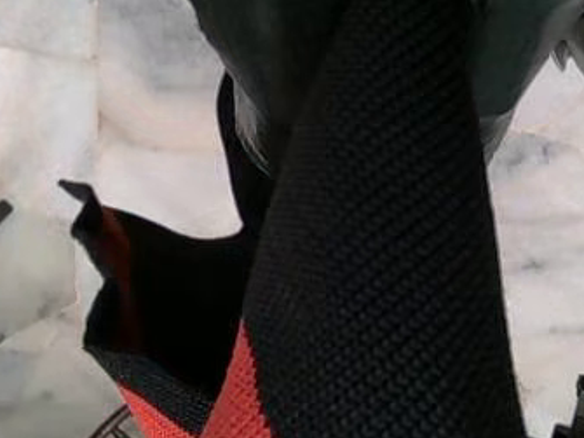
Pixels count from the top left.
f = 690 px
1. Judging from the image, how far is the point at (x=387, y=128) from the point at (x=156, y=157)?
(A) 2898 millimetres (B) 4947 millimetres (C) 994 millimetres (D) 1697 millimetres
C
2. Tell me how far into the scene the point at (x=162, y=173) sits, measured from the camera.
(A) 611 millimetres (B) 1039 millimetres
B
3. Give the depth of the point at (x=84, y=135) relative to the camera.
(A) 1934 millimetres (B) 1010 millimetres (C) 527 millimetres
B
